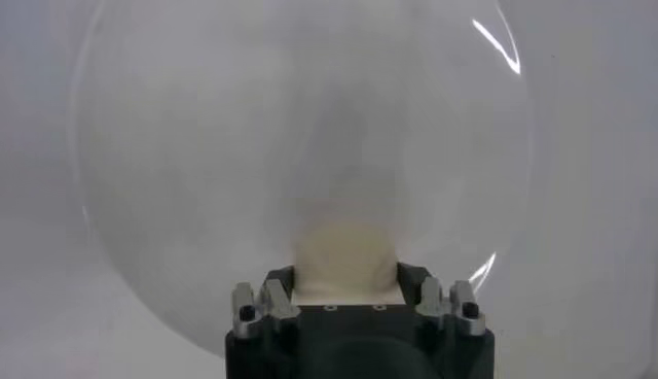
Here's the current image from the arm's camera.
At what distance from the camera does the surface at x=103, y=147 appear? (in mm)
196 mm

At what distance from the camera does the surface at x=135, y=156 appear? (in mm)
205 mm

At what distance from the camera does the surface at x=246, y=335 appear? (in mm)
142 mm

